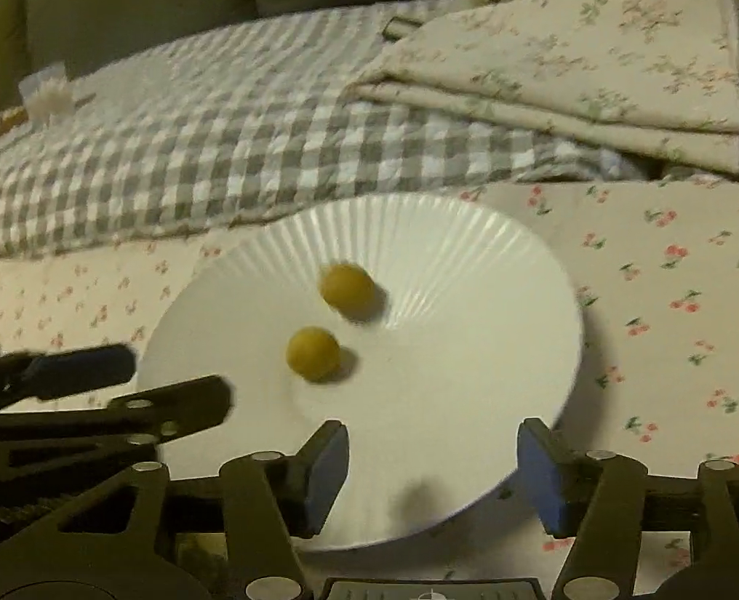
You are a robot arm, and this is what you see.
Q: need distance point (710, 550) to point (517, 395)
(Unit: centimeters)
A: 15.8cm
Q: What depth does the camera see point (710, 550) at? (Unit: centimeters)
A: 5.6cm
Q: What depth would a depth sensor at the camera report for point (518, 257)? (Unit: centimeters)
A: 26.2cm
